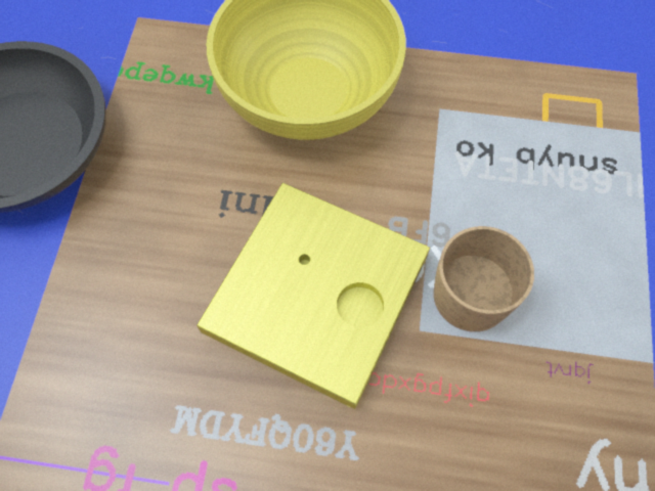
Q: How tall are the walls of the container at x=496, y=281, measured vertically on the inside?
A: 27mm
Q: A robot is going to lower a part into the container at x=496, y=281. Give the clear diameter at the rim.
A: 39mm
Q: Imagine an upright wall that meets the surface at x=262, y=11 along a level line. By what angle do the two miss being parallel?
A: 25 degrees
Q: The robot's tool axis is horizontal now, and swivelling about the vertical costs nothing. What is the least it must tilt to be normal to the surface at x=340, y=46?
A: 53 degrees
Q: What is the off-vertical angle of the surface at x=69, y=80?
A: 37 degrees
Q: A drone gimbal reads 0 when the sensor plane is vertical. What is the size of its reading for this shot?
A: 66 degrees
